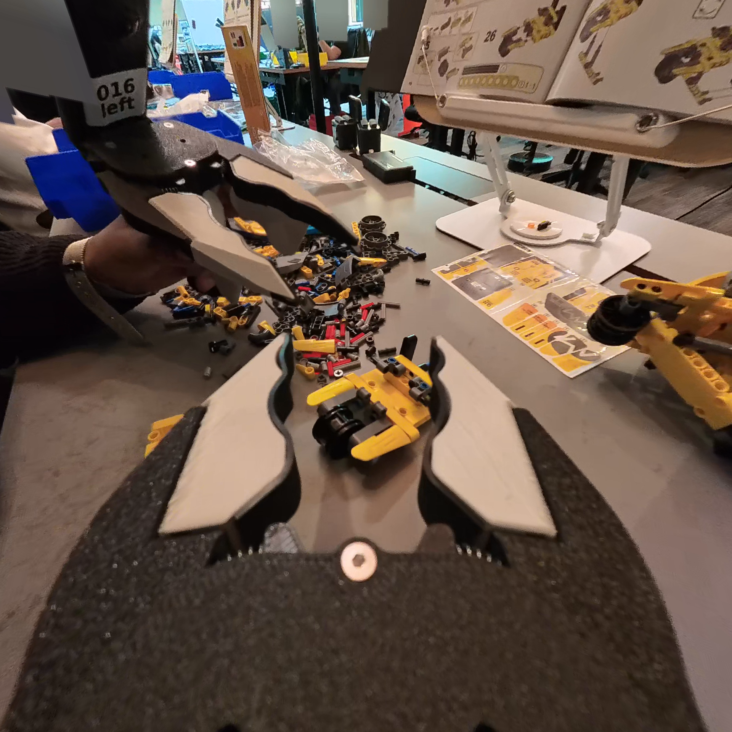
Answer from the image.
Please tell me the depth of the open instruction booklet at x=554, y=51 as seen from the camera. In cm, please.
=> 25.0 centimetres.
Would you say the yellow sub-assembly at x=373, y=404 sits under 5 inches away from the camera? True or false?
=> False.
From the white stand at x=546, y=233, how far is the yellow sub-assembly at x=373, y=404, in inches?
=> 13.6 inches.
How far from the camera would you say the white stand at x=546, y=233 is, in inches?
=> 15.2 inches.
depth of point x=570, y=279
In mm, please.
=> 329 millimetres.
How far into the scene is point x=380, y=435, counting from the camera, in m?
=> 0.191 metres.
